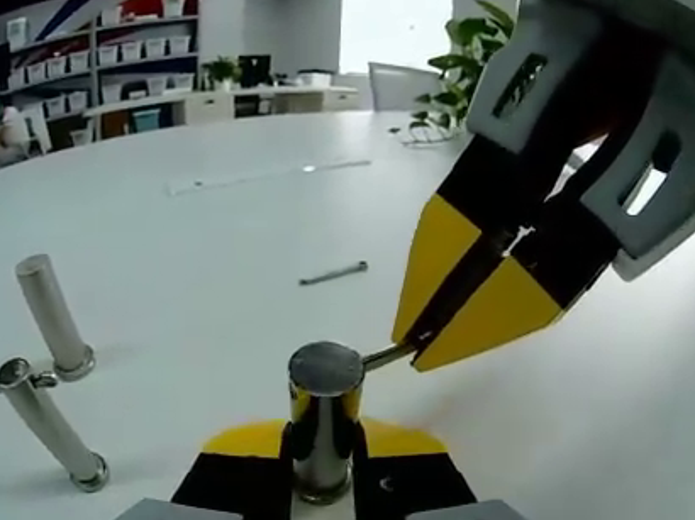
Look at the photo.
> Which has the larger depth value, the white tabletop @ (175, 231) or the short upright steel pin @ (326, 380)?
the white tabletop
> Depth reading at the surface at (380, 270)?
257 millimetres
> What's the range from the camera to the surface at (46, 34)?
2907 millimetres
